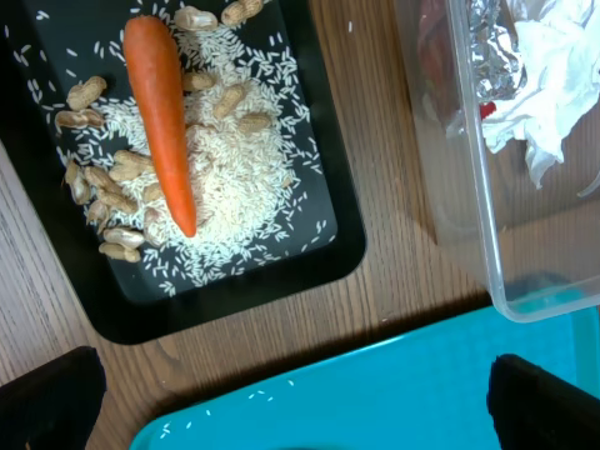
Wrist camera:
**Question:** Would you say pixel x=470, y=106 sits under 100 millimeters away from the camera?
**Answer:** Nope.

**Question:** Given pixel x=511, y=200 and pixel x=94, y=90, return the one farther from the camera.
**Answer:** Pixel x=511, y=200.

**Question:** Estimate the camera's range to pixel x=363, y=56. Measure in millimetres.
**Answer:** 279 millimeters.

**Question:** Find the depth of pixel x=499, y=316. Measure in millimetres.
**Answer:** 347 millimeters.

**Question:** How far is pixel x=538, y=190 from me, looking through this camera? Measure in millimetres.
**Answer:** 325 millimeters.

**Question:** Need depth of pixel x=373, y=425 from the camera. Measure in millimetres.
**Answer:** 359 millimeters.

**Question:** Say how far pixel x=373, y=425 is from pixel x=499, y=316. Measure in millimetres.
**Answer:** 146 millimeters.

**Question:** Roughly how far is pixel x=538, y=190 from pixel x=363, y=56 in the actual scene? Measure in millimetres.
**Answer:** 178 millimeters.

